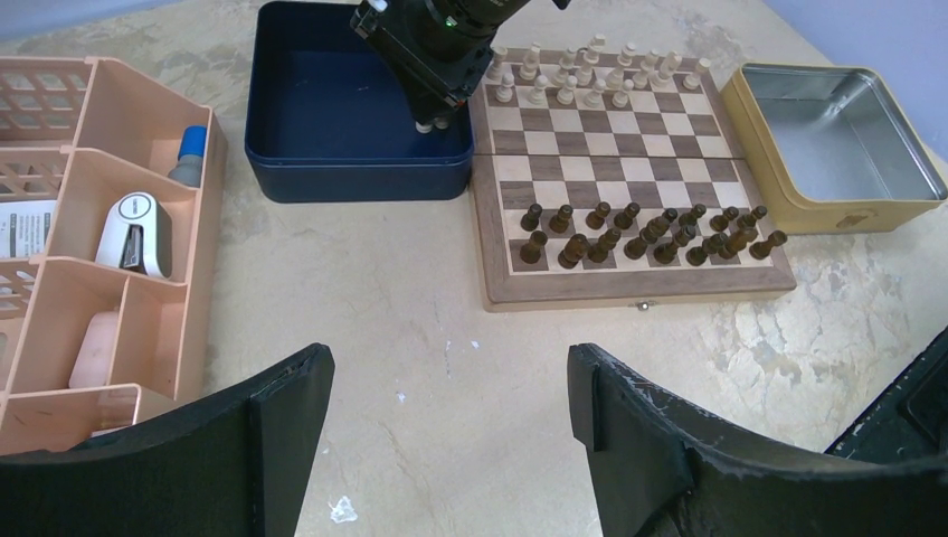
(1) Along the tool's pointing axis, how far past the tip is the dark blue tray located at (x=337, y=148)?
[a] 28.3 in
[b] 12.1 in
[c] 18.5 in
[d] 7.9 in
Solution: b
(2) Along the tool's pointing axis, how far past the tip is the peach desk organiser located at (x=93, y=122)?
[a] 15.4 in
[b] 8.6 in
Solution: b
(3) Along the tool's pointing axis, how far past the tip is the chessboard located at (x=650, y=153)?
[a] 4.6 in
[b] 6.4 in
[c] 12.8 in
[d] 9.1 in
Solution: c
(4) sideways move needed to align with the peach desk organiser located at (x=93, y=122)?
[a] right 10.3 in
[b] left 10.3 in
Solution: b
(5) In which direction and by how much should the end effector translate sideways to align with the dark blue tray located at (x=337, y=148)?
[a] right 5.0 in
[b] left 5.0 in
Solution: b
